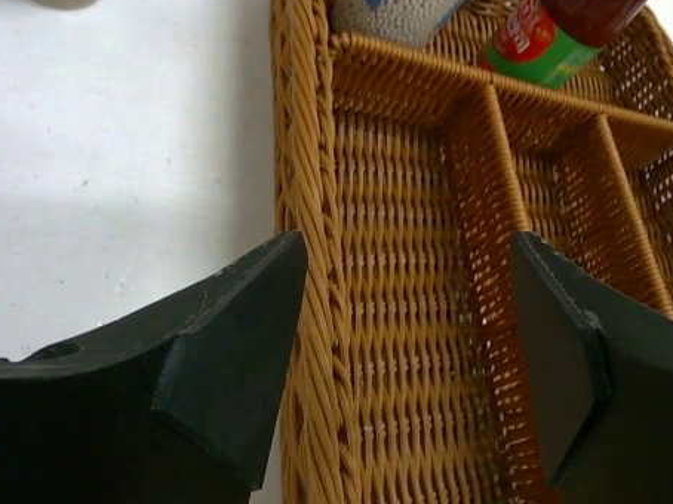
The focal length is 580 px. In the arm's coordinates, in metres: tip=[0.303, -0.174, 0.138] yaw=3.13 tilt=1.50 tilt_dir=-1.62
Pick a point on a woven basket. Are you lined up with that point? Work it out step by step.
Woven basket: at (415, 157)
Spot straight below the gripper: (313, 324)
Offset right in the picture ≈ 0.064 m
Offset up in the picture ≈ 0.125 m
Picture right, in the arm's axes = (cos(yaw), sin(yaw)) = (cos(3.13), sin(3.13)) = (-1.000, 0.012)
Picture up, in the arm's axes = (-sin(yaw), cos(yaw)) = (-0.012, -1.000)
Move = offset right × picture right + offset up × picture up = 0.064 × (-1.000, 0.012) + 0.125 × (-0.012, -1.000) = (-0.066, -0.124) m
Goal = tip + move = (0.303, -0.174) + (-0.066, -0.124) = (0.237, -0.298) m
Length of the move = √((-0.066)² + (-0.124)²) = 0.140 m
Lined up (within 0.02 m)? 0.140 ≥ 0.02, so no
